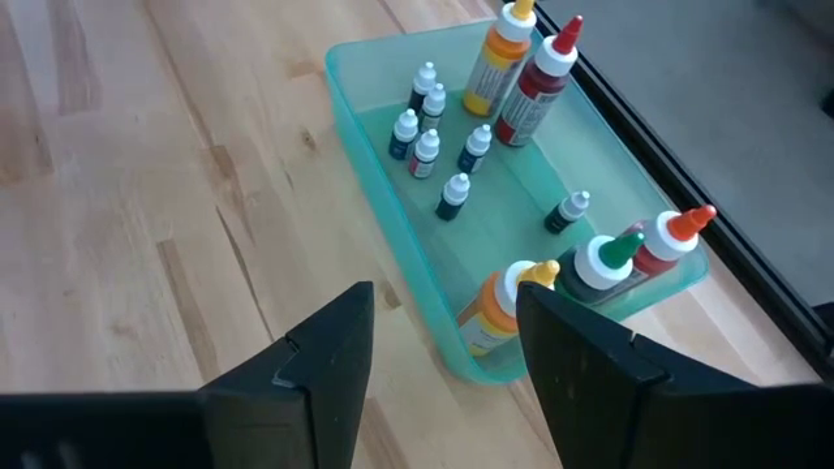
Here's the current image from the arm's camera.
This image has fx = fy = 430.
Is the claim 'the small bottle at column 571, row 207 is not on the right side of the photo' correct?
No
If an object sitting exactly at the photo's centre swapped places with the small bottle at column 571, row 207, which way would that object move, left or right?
Right
